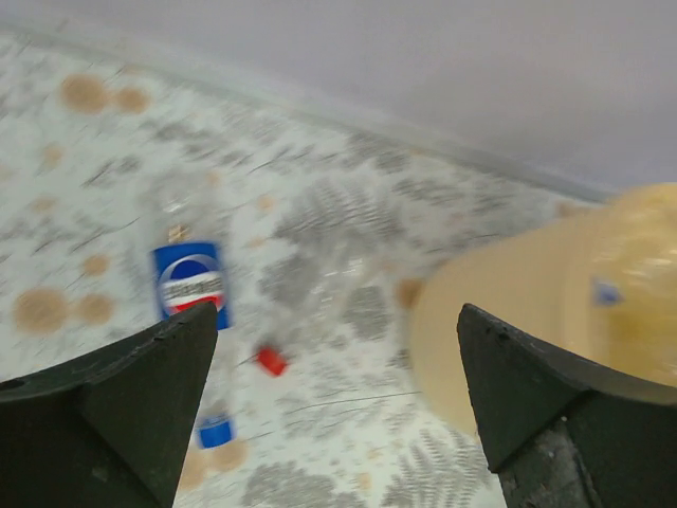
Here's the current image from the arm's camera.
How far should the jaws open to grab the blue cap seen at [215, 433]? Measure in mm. 26 mm
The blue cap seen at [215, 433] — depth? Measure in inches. 13.2 in
